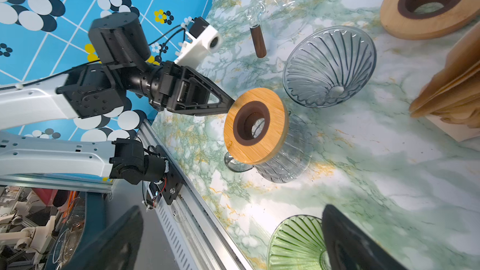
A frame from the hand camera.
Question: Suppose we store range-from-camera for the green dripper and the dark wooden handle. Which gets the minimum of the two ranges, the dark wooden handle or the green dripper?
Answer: The green dripper.

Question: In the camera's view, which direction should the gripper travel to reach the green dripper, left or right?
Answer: Right.

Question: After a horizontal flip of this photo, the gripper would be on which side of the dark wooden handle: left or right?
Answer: Right.

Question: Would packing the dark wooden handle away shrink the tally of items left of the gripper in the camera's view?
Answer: No.

